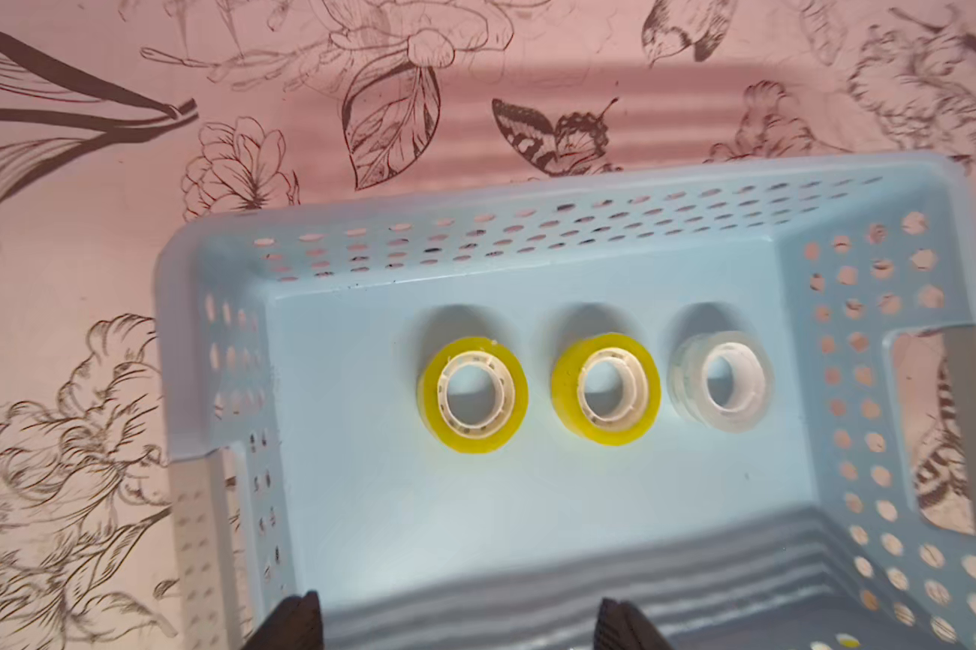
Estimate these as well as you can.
in this photo, which way does the yellow roll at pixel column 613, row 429 have to slide to end up at the light blue plastic basket at pixel column 858, row 626: right or left?
Right.
As seen in the frame, should the light blue plastic basket at pixel column 858, row 626 be carried up or down to reach the yellow roll?
Up.
